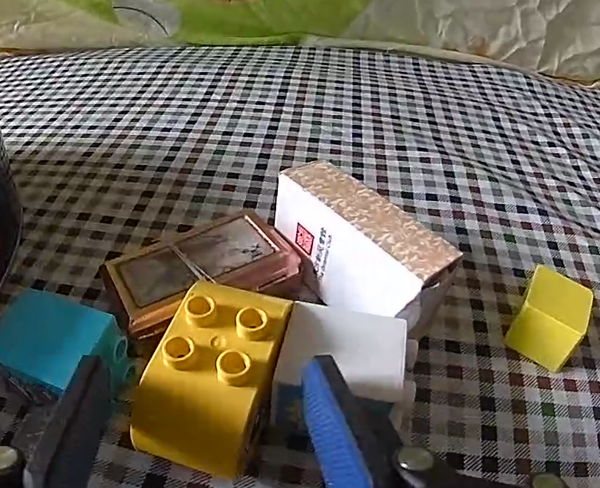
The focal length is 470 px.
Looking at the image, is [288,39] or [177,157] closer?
[177,157]

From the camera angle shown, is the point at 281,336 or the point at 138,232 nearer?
the point at 281,336

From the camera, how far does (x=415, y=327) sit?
162 mm

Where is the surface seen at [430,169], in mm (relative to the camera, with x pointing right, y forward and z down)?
(79, 273, -44)

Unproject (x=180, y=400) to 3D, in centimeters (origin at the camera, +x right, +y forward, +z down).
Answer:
(-3.0, 11.7, 4.1)

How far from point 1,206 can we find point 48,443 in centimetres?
16.2

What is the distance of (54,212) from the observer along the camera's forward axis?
22.6cm

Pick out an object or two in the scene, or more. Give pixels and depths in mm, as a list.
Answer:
- checked tablecloth [542, 192]: 270 mm
- chunky yellow plastic building brick [210, 393]: 117 mm
- white-and-gold cardboard box [367, 239]: 162 mm
- flat white block [348, 346]: 140 mm
- teal plastic block [45, 342]: 131 mm
- brown framed rectangular case [199, 266]: 181 mm

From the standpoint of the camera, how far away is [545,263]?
0.221 meters

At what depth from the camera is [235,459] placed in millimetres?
115

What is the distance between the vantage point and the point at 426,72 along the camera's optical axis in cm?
40.0

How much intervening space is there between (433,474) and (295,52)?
1.348 feet

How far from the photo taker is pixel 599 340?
18.4cm

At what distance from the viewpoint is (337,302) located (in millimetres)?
185

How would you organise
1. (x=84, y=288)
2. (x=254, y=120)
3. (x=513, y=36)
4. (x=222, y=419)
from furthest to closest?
(x=513, y=36)
(x=254, y=120)
(x=84, y=288)
(x=222, y=419)

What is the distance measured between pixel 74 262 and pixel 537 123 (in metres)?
0.348

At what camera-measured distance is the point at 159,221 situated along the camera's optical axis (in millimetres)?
227

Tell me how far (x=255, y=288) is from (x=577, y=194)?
22.5cm
